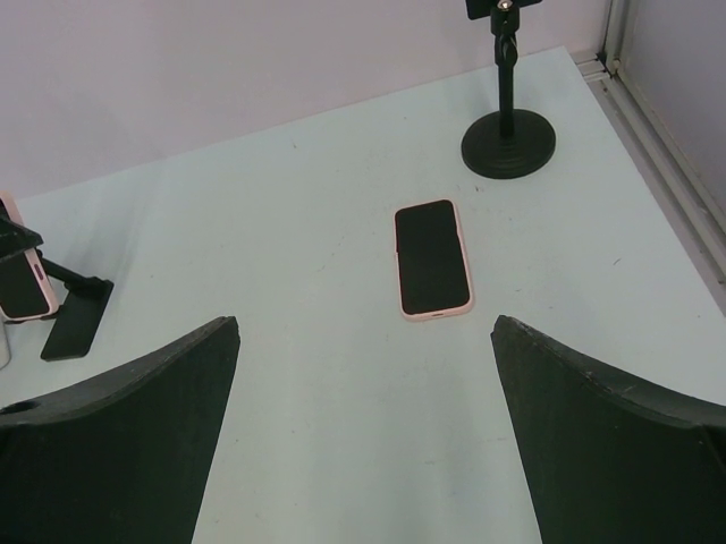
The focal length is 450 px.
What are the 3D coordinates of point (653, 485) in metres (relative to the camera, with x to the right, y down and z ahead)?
(0.043, 0.032, 0.067)

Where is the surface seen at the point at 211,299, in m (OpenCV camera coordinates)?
(-0.194, 0.030, 0.549)

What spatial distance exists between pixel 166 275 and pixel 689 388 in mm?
591

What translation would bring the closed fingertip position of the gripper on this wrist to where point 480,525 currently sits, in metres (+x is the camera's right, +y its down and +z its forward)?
(0.089, 0.179, 0.195)

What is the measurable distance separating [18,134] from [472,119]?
70.6 centimetres

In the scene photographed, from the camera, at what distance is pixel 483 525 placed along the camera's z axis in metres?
0.344

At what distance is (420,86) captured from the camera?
665 mm

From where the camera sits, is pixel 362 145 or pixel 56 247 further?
pixel 56 247

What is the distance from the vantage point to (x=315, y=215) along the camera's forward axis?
1.897ft

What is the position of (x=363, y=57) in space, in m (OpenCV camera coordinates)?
(-0.007, -0.311, 0.628)

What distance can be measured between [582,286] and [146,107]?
655 mm

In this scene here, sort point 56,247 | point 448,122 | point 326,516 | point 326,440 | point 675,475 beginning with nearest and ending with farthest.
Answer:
1. point 675,475
2. point 326,516
3. point 326,440
4. point 448,122
5. point 56,247

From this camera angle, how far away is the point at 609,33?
602mm

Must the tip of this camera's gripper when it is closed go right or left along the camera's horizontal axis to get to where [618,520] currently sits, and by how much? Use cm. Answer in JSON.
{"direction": "right", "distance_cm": 4.5}

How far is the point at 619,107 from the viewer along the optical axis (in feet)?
1.850

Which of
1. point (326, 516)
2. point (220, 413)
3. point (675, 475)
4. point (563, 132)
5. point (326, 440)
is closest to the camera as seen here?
point (675, 475)

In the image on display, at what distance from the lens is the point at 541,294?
0.435m

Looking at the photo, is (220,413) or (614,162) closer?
(220,413)

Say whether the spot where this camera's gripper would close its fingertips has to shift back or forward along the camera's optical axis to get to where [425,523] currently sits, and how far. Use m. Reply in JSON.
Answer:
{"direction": "forward", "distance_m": 0.207}

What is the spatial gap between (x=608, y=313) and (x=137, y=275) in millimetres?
579

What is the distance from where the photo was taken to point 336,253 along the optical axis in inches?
21.03

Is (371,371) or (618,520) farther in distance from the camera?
(371,371)

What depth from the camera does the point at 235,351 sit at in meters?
0.147

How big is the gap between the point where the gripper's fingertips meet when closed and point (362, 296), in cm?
34.2

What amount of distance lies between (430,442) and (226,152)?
0.552m

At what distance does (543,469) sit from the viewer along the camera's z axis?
10.8 cm

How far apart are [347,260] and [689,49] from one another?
43.1 cm
